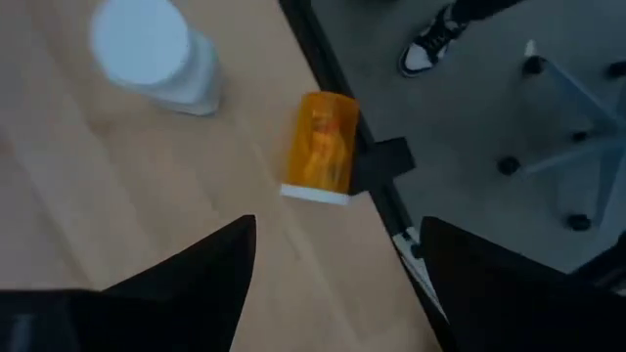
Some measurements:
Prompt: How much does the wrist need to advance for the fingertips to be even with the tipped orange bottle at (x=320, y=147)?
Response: Roughly 9.8 centimetres.

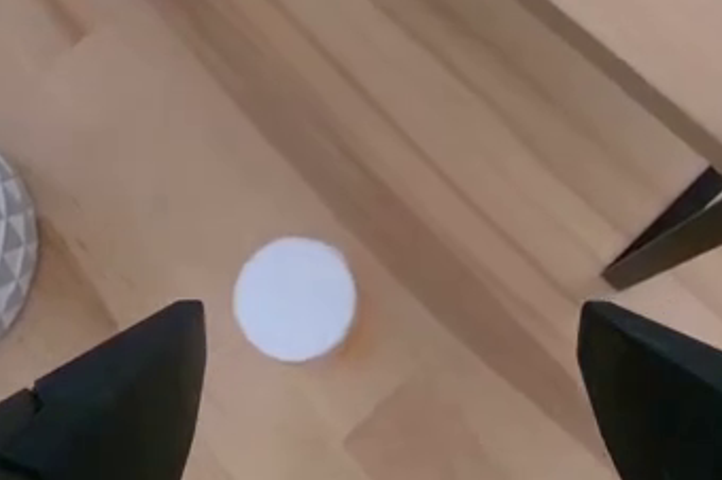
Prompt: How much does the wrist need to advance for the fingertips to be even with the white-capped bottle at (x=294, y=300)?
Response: Roughly 12.8 centimetres.

